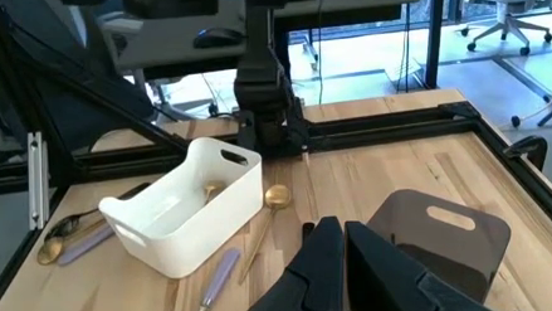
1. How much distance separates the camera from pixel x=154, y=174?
Roughly 739 mm.
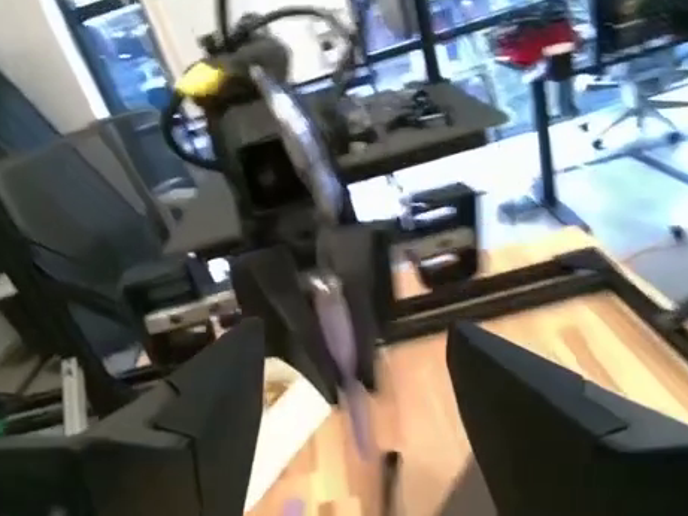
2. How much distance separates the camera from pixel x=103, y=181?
Roughly 2088 mm.
